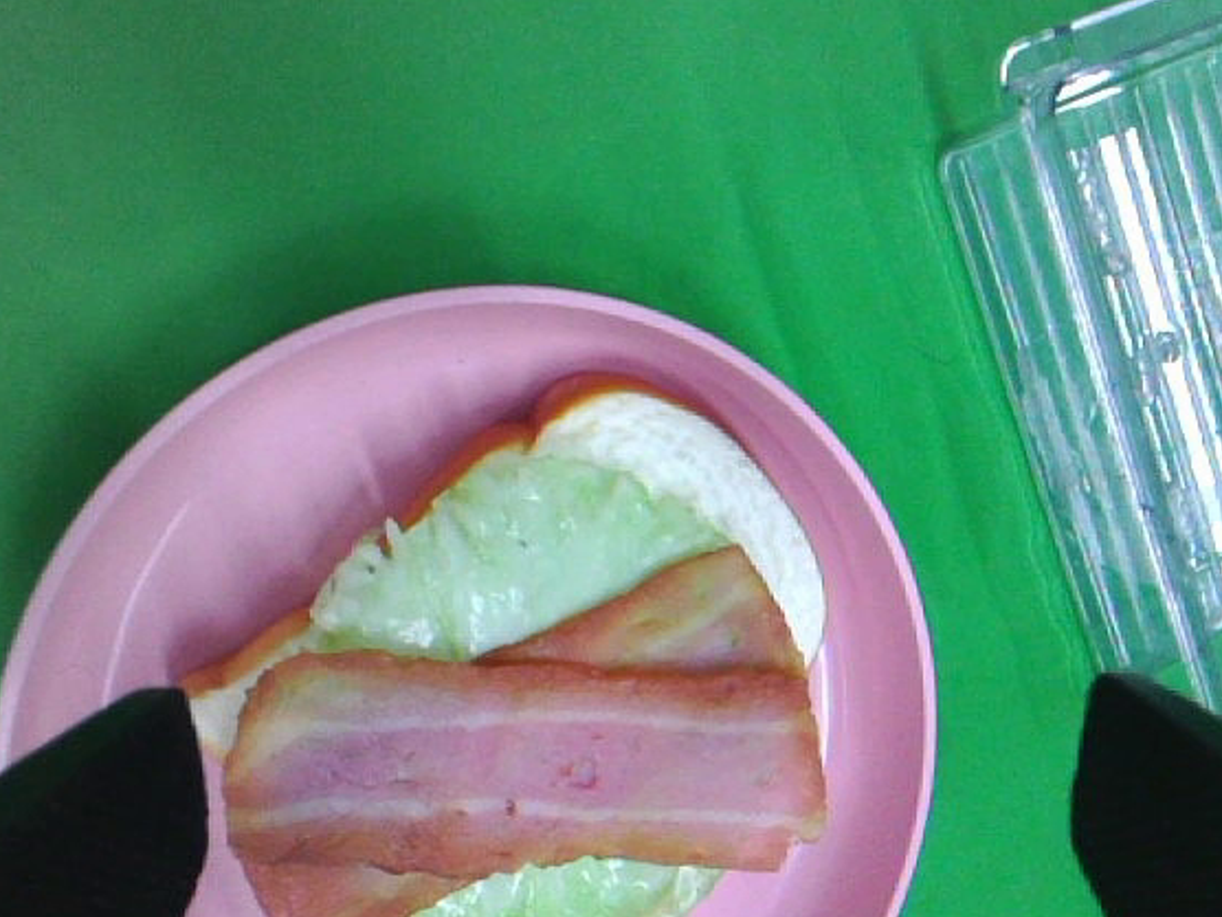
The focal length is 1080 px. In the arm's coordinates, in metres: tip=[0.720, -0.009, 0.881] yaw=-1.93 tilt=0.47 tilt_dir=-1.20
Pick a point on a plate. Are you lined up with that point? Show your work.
Plate: pixel (227, 515)
Where the gripper would land: (429, 590)
Offset right in the picture ≈ -0.040 m
Offset up in the picture ≈ 0.015 m
Picture right, in the arm's axes = (cos(yaw), sin(yaw)) = (cos(-1.93), sin(-1.93)) = (-0.352, -0.936)
Picture up, in the arm's axes = (-sin(yaw), cos(yaw)) = (0.936, -0.352)
Move = offset right × picture right + offset up × picture up = -0.040 × (-0.352, -0.936) + 0.015 × (0.936, -0.352) = (0.028, 0.032) m
Goal = tip + move = (0.720, -0.009) + (0.028, 0.032) = (0.748, 0.023) m
Distance to move = √(0.028² + 0.032²) = 0.043 m
Lined up (within 0.02 m)? 0.043 ≥ 0.02, so no
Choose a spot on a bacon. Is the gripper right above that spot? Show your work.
Bacon: pixel (396, 764)
Where the gripper would land: (429, 590)
Offset right in the picture ≈ -0.007 m
Offset up in the picture ≈ -0.036 m
Picture right, in the arm's axes = (cos(yaw), sin(yaw)) = (cos(-1.93), sin(-1.93)) = (-0.352, -0.936)
Picture up, in the arm's axes = (-sin(yaw), cos(yaw)) = (0.936, -0.352)
Move = offset right × picture right + offset up × picture up = -0.007 × (-0.352, -0.936) + (-0.036) × (0.936, -0.352) = (-0.031, 0.019) m
Goal = tip + move = (0.720, -0.009) + (-0.031, 0.019) = (0.689, 0.010) m
Distance to move = √((-0.031)² + 0.019²) = 0.036 m
Lined up (within 0.02 m)? 0.036 ≥ 0.02, so no
